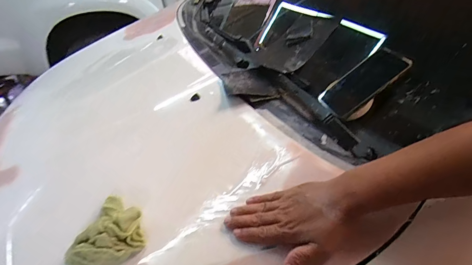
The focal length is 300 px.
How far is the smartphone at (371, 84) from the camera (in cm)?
57.7
